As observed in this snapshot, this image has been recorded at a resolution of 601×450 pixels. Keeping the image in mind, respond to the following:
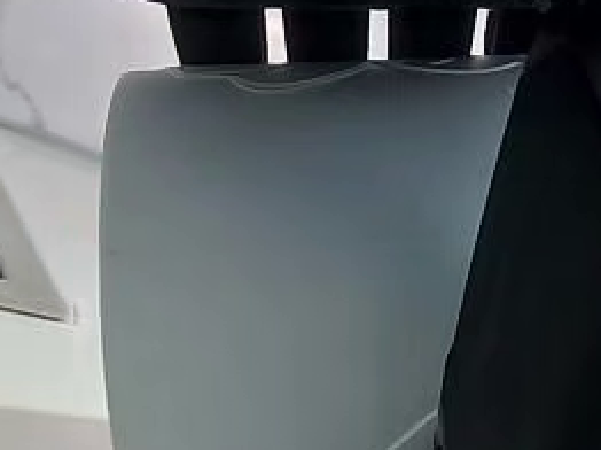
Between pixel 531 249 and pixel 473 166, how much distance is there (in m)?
0.03

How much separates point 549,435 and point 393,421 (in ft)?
0.08

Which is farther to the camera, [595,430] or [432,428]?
[432,428]

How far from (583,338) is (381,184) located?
0.04m

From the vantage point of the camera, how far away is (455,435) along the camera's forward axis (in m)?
0.08

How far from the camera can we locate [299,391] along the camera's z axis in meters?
0.09

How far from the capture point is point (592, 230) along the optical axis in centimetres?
6.2

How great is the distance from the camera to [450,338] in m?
0.09

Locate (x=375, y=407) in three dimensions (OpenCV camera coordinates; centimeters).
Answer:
(1.0, 2.3, 9.1)

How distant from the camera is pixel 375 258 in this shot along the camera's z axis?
0.308 ft

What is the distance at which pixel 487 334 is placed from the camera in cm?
7.5

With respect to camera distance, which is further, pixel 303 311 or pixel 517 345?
pixel 303 311

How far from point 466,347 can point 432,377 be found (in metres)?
0.01

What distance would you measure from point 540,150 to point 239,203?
1.74 inches

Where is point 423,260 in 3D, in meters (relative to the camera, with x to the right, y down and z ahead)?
(0.016, 0.005, 0.092)

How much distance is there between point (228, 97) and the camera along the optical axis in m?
0.10

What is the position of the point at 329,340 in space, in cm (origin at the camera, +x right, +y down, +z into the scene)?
(0.4, 1.5, 9.2)

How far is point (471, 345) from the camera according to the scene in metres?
0.08

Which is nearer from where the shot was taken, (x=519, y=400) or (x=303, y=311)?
(x=519, y=400)

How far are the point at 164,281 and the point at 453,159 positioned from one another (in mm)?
41

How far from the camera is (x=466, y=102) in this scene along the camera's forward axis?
96mm
